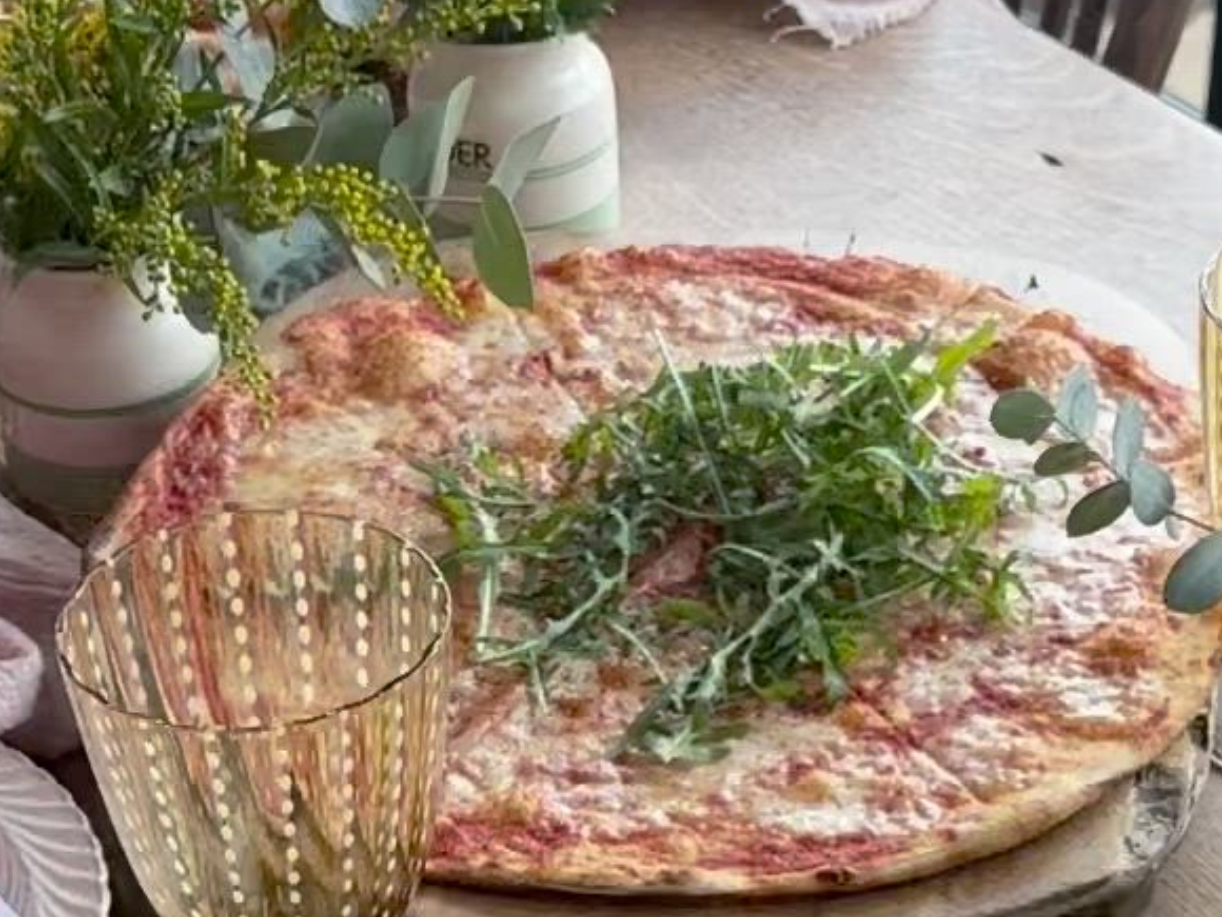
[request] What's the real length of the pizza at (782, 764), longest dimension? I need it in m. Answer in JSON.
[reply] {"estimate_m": 0.29}
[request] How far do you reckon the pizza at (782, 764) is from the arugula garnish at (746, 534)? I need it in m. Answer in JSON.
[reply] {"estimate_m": 0.10}
